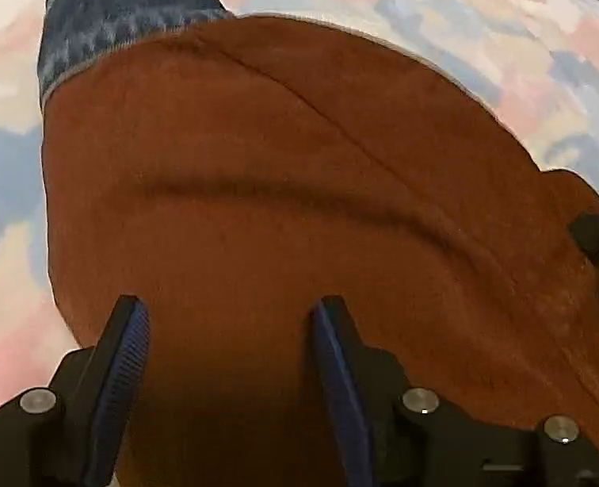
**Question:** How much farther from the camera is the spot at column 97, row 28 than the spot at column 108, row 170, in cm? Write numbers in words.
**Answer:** three centimetres

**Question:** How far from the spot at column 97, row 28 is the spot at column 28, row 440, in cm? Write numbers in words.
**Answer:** seventeen centimetres

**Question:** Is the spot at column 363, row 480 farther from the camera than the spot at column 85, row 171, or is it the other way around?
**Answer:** the spot at column 85, row 171

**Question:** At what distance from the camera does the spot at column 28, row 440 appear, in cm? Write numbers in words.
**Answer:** six centimetres

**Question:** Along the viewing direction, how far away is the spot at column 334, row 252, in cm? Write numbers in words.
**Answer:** fourteen centimetres

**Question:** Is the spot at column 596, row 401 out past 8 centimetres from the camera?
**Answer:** yes

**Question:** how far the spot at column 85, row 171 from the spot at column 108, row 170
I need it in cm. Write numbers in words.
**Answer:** one centimetre

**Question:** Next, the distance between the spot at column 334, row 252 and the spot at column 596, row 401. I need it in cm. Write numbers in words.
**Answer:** thirteen centimetres

